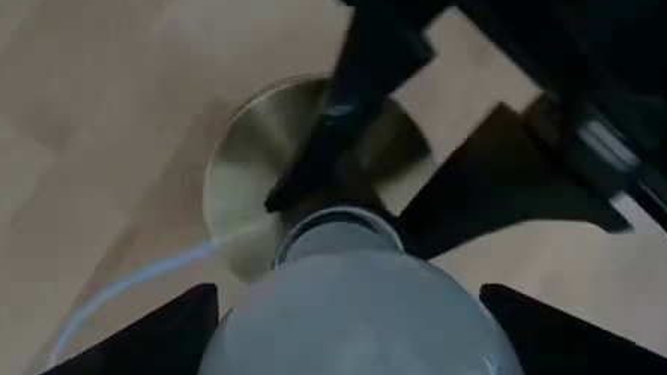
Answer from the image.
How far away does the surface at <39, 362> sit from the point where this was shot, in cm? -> about 21.8 cm
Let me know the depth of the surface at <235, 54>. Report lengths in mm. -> about 258 mm
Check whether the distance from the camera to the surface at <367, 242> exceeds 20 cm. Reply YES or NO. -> NO
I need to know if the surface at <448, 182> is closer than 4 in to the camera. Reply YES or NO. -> NO
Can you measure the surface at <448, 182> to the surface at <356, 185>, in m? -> about 0.028 m
